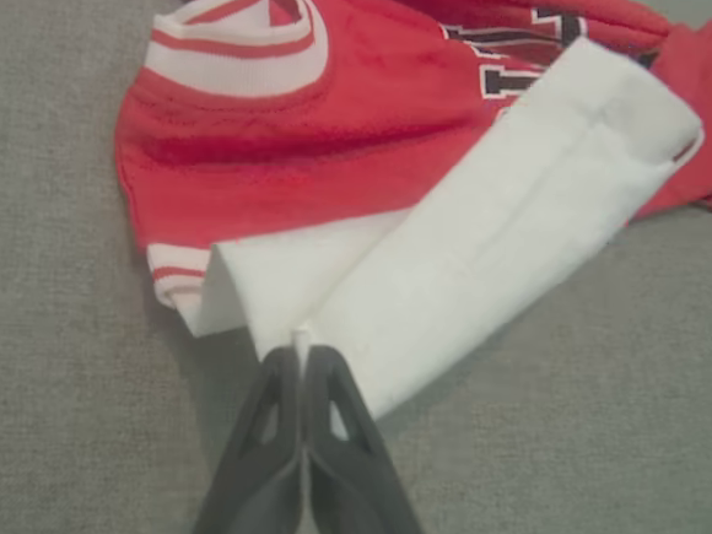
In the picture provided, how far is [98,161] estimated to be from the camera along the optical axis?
175 mm

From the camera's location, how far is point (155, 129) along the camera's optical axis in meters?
0.170

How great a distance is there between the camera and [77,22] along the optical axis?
0.652 ft

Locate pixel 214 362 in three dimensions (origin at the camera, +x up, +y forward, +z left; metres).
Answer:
(-0.026, 0.162, 0.039)

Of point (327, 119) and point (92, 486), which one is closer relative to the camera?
point (92, 486)

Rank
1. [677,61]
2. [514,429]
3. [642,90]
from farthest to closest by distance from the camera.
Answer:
[677,61] → [514,429] → [642,90]

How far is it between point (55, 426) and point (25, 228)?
0.055 metres

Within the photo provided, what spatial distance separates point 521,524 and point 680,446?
7.3 centimetres

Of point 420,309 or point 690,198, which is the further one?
point 690,198

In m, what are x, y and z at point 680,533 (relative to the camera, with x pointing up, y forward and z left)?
(-0.088, 0.197, -0.107)

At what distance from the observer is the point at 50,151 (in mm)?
171

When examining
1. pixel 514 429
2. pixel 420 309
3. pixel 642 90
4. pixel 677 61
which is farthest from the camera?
pixel 677 61

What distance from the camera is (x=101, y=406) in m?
0.146

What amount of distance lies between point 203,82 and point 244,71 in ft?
0.040

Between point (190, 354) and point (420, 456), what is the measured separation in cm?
7.2

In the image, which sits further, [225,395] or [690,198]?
[690,198]

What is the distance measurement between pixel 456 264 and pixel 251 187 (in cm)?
7.7

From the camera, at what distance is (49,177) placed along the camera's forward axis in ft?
0.549

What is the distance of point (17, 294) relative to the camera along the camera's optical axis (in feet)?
0.492

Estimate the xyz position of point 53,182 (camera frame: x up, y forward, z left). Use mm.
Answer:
(24, 167, 86)

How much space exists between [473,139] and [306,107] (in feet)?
0.238

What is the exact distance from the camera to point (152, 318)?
160 millimetres

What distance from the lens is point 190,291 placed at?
0.153m
